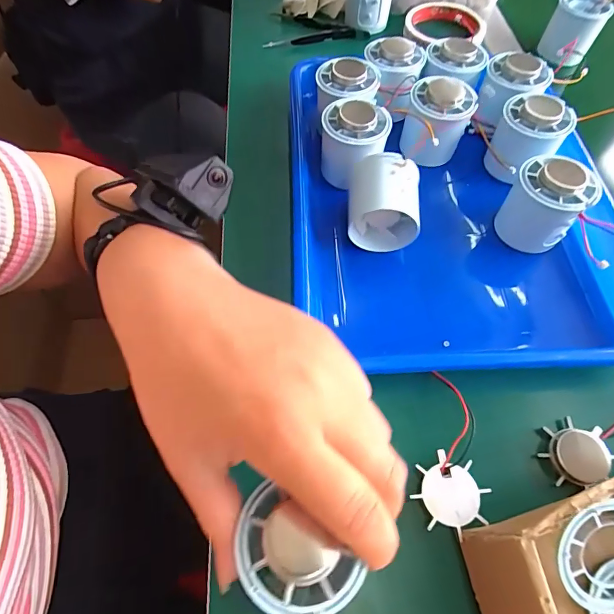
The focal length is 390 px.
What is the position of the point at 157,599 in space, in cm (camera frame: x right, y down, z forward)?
(-13.6, 26.7, 35.9)

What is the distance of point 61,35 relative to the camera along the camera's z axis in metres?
0.610

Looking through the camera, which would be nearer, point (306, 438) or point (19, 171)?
point (306, 438)

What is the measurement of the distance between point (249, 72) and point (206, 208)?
0.349m

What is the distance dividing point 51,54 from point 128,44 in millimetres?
148

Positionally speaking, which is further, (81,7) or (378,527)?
(81,7)

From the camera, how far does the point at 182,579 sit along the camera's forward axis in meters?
0.370

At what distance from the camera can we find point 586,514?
0.652 ft

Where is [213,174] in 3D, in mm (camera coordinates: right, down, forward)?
(-48, -69, 205)

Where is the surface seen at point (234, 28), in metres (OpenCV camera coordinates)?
(-0.090, -0.344, 0.485)

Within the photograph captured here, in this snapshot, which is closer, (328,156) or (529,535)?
(529,535)

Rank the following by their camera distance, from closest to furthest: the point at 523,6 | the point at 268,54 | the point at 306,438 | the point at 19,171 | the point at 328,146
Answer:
the point at 306,438 → the point at 19,171 → the point at 328,146 → the point at 268,54 → the point at 523,6

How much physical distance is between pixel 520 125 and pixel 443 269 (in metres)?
0.127

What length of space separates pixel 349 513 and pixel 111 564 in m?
0.342

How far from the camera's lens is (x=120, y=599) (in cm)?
35.1

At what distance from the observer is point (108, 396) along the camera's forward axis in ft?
1.570

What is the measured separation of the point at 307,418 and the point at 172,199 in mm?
138

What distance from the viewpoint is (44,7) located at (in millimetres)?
575

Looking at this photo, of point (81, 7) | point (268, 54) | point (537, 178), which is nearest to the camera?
point (537, 178)

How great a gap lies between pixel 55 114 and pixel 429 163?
2.549 feet

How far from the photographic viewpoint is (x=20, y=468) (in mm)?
211

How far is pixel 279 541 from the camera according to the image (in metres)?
0.164

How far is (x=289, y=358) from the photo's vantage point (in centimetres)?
15.3
